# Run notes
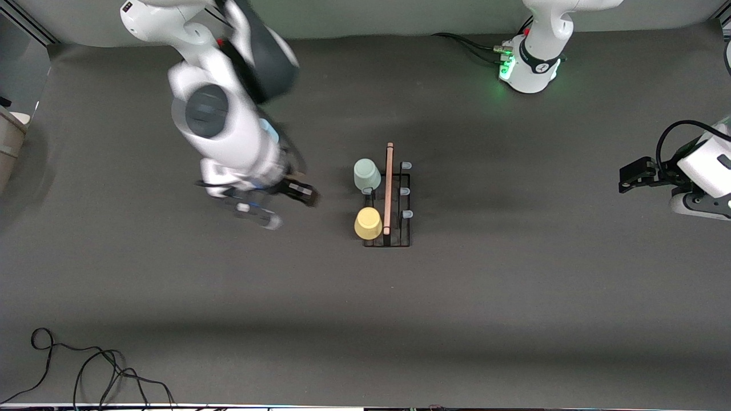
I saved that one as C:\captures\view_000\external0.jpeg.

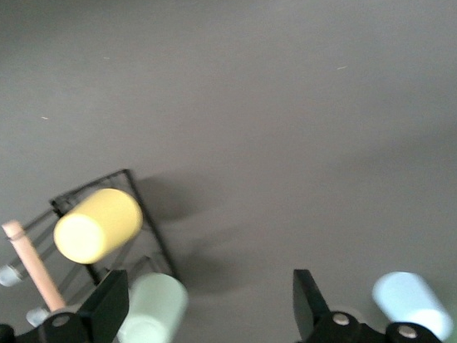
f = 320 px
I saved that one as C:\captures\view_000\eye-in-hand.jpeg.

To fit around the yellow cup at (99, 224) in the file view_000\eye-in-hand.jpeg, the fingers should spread 6.9 centimeters.
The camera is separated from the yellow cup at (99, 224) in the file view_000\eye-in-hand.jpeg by 34.9 centimeters.
